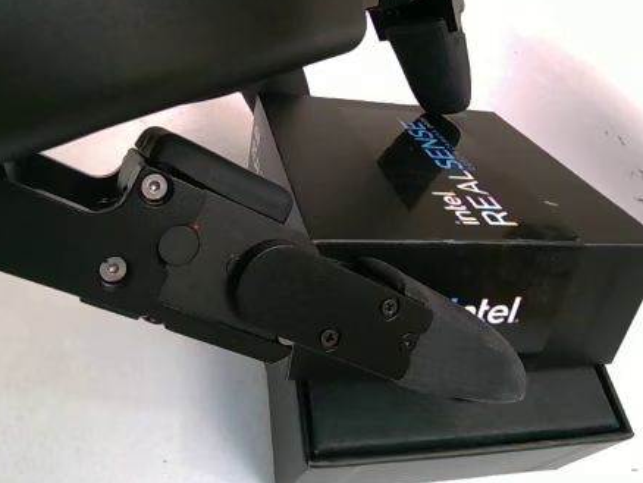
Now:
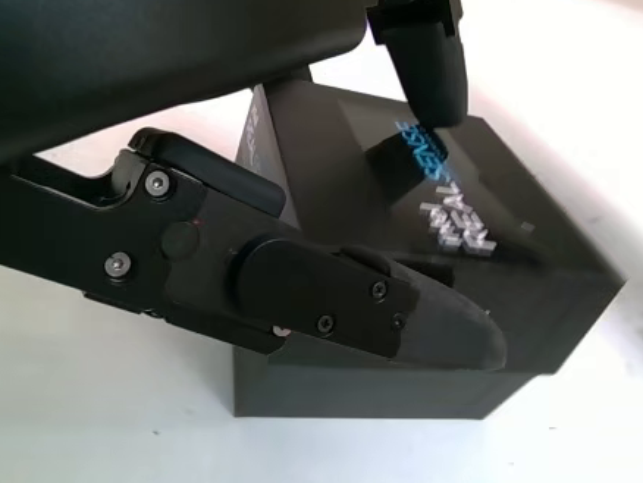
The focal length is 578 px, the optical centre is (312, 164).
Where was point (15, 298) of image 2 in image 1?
[42, 393]
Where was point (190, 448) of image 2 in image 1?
out of view
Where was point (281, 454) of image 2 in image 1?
out of view
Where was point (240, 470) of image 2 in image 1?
out of view
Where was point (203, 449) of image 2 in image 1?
out of view
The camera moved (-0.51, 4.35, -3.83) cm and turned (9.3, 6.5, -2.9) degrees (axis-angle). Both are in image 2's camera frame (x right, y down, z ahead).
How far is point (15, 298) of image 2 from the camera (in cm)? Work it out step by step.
Same point in image 1: (42, 393)
Lens distortion: small
Without the rotation = (42, 393) rotated by (-9.3, -6.5, 2.9) degrees = (-87, 512)
Disparity in y = 512 − 298 = 214 px
Pixels from centre = 512 − 164 = 348 px
Depth = (focal length × move down − pixels from centre × move ahead) / disparity = (578 × 4.35 − 348 × (-3.83)) / 214 = (2514.3 − (-1332.84)) / 214 = 3847.14 / 214 = 18.0 cm
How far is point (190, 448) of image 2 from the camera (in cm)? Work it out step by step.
Same point in image 1: out of view, so can't triangulate
Depth by eye ≈ 16.0 cm
